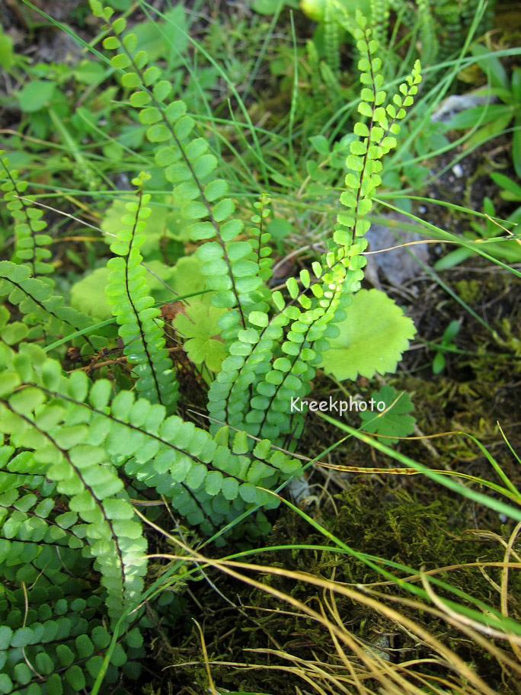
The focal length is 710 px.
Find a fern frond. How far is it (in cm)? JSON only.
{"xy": [140, 309], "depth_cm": 17.3}
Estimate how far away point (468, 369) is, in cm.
24.7
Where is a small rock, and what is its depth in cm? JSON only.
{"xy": [396, 257], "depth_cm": 26.2}
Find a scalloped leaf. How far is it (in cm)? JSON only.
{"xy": [369, 337], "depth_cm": 20.6}
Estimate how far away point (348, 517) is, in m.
0.193
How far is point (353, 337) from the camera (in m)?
0.208
